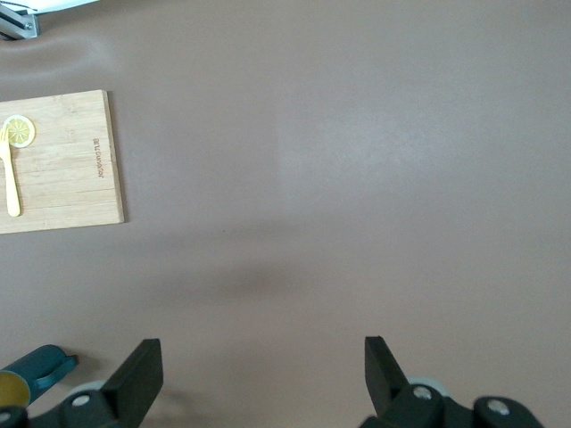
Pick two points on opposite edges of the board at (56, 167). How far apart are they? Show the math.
Actual size ≈ 23.7 cm
Edges: (50, 96), (62, 227)
Size in the image = √((62 − 50)² + (227 − 96)²) = 132 px
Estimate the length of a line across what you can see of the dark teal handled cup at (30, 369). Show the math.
Actual size ≈ 7.3 cm
Edges: (23, 357), (44, 391)
Size in the image = √((44 − 23)² + (391 − 357)²) = 40 px
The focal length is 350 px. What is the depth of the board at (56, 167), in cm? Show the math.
Distance from the camera = focal length × actual size / size in the image = 350 × 23.7 / 132 = 62.8 cm
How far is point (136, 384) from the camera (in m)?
0.12
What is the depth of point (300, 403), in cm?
64.2
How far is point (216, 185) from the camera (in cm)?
61.2
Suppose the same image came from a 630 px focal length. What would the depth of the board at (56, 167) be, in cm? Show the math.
Distance from the camera = focal length × actual size / size in the image = 630 × 23.7 / 132 = 113.1 cm
